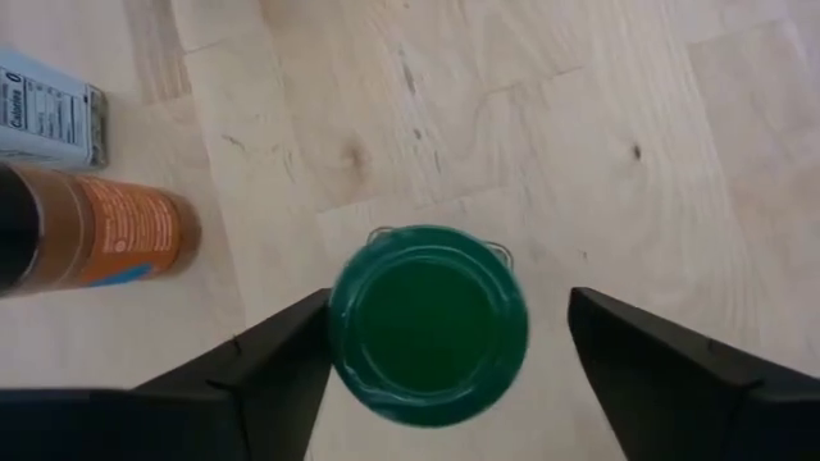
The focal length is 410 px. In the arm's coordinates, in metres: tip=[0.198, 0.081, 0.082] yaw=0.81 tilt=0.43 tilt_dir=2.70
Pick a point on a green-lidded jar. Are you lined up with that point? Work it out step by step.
Green-lidded jar: at (429, 324)
Spot straight below the gripper: (453, 304)
Offset right in the image ≈ -0.004 m
Offset up in the image ≈ -0.002 m
Image right, in the arm's axes = (cos(yaw), sin(yaw)) = (cos(0.81), sin(0.81)) = (0.689, 0.724)
Image up, in the arm's axes = (-sin(yaw), cos(yaw)) = (-0.724, 0.689)
Move = offset right * image right + offset up * image up = -0.004 * (0.689, 0.724) + (-0.002) * (-0.724, 0.689) = (-0.001, -0.004) m
New position = tip + move = (0.198, 0.081) + (-0.001, -0.004) = (0.197, 0.077) m
Distance to move = sqrt((-0.001)^2 + (-0.004)^2) = 0.004 m
Lined up (within 0.02 m)? 0.004 < 0.02, so yes
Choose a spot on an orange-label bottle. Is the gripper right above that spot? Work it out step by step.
Orange-label bottle: at (98, 241)
Spot straight below the gripper: (453, 304)
Offset right in the image ≈ -0.128 m
Offset up in the image ≈ 0.017 m
Image right, in the arm's axes = (cos(yaw), sin(yaw)) = (cos(0.81), sin(0.81)) = (0.689, 0.724)
Image up, in the arm's axes = (-sin(yaw), cos(yaw)) = (-0.724, 0.689)
Move = offset right * image right + offset up * image up = -0.128 * (0.689, 0.724) + 0.017 * (-0.724, 0.689) = (-0.100, -0.081) m
New position = tip + move = (0.198, 0.081) + (-0.100, -0.081) = (0.098, 0.000) m
Distance to move = sqrt((-0.100)^2 + (-0.081)^2) = 0.129 m
Lined up (within 0.02 m)? 0.129 >= 0.02, so no
